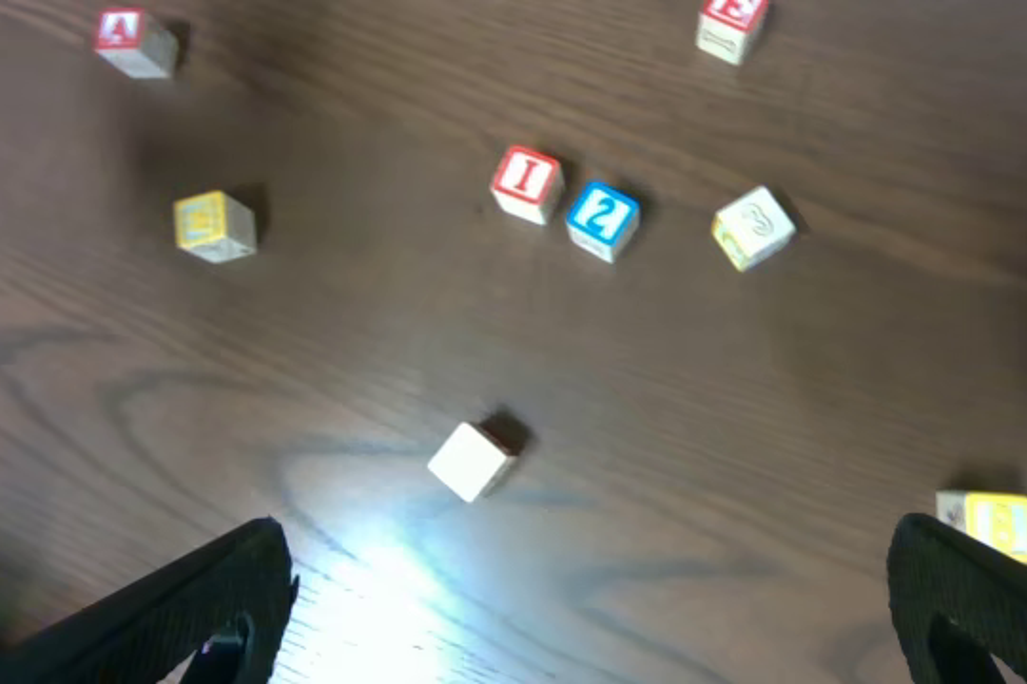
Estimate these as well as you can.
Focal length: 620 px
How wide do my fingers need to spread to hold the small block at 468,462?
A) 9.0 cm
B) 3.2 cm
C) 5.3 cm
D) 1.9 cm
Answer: B
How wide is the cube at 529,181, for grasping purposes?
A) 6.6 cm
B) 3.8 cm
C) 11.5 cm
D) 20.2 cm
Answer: B
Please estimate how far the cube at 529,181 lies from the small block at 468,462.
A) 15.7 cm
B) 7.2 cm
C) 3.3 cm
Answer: A
